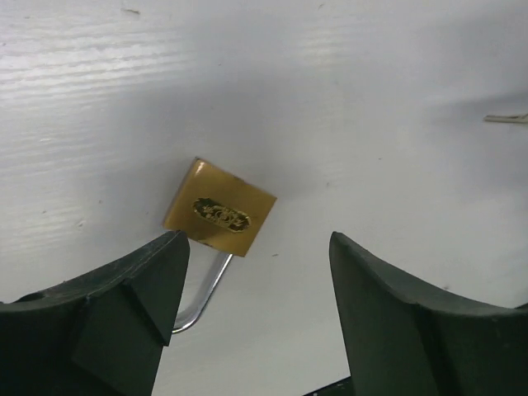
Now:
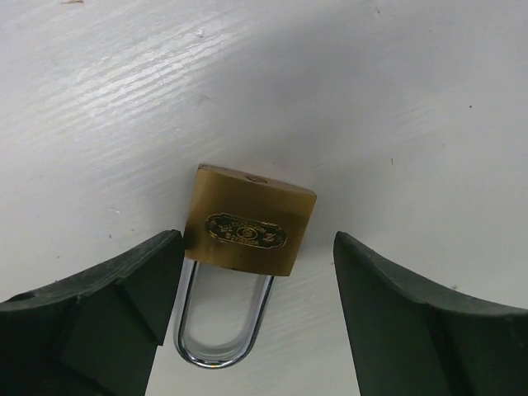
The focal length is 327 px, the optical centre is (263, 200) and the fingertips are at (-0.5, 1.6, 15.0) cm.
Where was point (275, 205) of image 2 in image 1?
[248, 199]
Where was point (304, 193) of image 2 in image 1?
[269, 194]
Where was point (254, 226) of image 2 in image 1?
[229, 212]
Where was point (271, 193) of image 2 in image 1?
[247, 189]
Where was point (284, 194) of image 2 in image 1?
[256, 192]
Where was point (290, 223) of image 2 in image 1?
[255, 214]
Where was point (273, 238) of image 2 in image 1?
[241, 224]
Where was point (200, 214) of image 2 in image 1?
[190, 195]
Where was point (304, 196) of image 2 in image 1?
[269, 196]
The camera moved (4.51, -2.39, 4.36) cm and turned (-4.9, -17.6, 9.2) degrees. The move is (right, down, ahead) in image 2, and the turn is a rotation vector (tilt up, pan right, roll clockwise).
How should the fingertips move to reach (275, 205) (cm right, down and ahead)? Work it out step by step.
Same point in image 1: (248, 199)
Lens distortion: small
Corrected for the turn = (248, 199) rotated by (4.9, 17.6, -9.2) degrees = (348, 165)
Shift in x = 348 − 275 = 73 px
Pixels from centre = 348 − 263 = 85 px
Depth = (focal length × move right − pixels from centre × move ahead) / shift = (327 × 4.51 − 85 × 4.36) / 73 = (1474.77 − 370.6) / 73 = 1104.17 / 73 = 15.1 cm
Right of the camera = (x − centre x) × depth / focal length = (275 − 263) × 15.1 / 327 = 0.6 cm
Down from the camera = (y − centre y) × depth / focal length = (205 − 200) × 15.1 / 327 = 0.2 cm
Offset = (right, down, depth) − fingertips = (0.6, 0.2, 15.1) − (-0.5, 1.6, 15.0) = (1.1, -1.4, 0.1) cm
Between the fingers? maybe
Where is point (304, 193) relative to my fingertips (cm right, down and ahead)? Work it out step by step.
Same point in image 1: (269, 194)
Lens distortion: small
Corrected for the turn = (269, 194) rotated by (4.9, 17.6, -9.2) degrees = (370, 155)
Shift in x = 370 − 304 = 66 px
Pixels from centre = 370 − 263 = 107 px
Depth = (focal length × move right − pixels from centre × move ahead) / shift = (327 × 4.51 − 107 × 4.36) / 66 = (1474.77 − 466.52) / 66 = 1008.25 / 66 = 15.3 cm
Right of the camera = (x − centre x) × depth / focal length = (304 − 263) × 15.3 / 327 = 1.9 cm
Down from the camera = (y − centre y) × depth / focal length = (193 − 200) × 15.3 / 327 = -0.3 cm
Offset = (right, down, depth) − fingertips = (1.9, -0.3, 15.3) − (-0.5, 1.6, 15.0) = (2.4, -1.9, 0.3) cm
Between the fingers? no
